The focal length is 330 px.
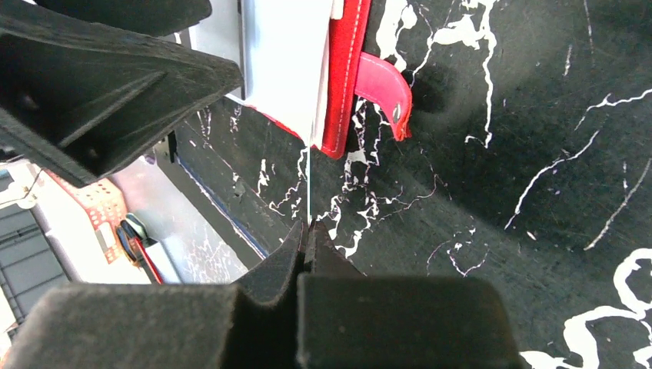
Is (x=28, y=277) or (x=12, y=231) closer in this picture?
(x=28, y=277)

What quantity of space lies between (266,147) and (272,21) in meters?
0.098

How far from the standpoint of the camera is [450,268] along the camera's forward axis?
0.181m

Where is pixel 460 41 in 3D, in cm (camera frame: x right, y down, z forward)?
(5.3, -5.8, 13.1)

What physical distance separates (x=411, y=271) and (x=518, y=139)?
0.103 metres

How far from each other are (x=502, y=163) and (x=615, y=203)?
0.040 m

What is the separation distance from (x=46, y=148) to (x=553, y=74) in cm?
18.4

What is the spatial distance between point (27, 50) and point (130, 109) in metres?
0.037

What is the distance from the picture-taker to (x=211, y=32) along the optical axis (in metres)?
0.221

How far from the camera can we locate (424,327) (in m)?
0.030

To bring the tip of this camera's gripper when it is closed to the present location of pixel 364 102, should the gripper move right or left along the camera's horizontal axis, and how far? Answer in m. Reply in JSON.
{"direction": "right", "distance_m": 0.028}

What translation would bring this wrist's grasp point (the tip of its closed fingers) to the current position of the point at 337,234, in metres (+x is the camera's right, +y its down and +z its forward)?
(0.015, 0.016, 0.090)

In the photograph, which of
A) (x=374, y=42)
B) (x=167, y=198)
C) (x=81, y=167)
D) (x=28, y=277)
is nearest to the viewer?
(x=81, y=167)

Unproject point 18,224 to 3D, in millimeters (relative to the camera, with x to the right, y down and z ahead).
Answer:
(-2080, 244, 2228)

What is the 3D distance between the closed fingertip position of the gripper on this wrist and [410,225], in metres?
0.068

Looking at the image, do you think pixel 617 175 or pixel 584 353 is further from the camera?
pixel 584 353

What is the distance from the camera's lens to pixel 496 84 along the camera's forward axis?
0.129 metres

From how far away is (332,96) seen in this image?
0.179 meters

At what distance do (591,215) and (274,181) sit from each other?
0.202m

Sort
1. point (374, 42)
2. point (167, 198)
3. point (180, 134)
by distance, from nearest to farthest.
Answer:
1. point (374, 42)
2. point (180, 134)
3. point (167, 198)

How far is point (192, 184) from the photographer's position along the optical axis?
0.400m

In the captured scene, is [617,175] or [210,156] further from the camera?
[210,156]

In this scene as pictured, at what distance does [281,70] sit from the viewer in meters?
0.192

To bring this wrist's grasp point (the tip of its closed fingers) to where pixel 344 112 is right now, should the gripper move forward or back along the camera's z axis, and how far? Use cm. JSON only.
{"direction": "forward", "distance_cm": 3.2}

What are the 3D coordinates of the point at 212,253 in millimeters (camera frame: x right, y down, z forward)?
(-155, 89, 452)

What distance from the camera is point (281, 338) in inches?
2.15

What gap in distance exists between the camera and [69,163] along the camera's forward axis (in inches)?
5.09
